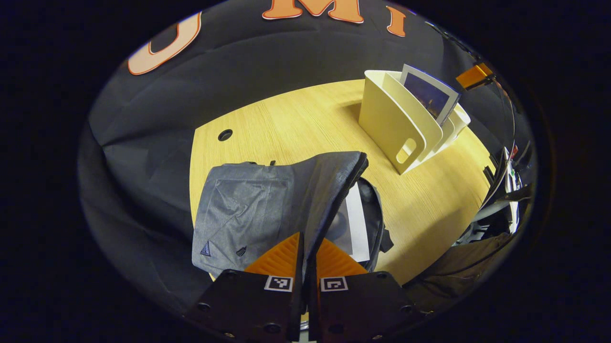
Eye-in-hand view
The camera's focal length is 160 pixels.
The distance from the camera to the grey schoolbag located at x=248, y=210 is 28.4 centimetres.
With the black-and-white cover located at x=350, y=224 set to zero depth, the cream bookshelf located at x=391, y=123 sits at 5.0 centimetres.
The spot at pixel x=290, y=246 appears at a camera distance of 11.3 centimetres.
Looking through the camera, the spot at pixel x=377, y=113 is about 32.7 centimetres away.
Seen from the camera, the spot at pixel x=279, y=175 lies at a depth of 32.2 centimetres.
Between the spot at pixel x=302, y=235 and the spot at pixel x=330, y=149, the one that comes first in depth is the spot at pixel x=302, y=235.
